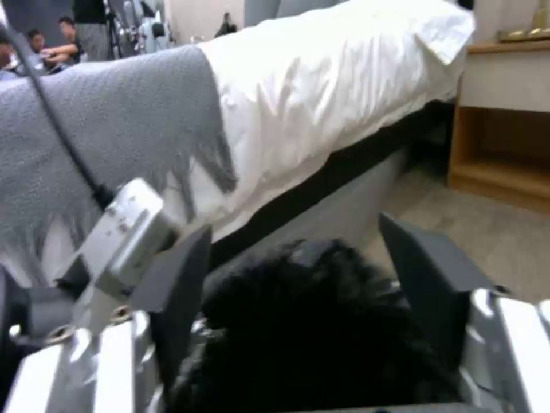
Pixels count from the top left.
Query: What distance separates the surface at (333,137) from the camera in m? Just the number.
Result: 0.731
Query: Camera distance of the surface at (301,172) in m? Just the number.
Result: 0.713
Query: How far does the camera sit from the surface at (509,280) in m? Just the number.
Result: 0.783
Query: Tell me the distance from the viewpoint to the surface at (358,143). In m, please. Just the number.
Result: 0.888
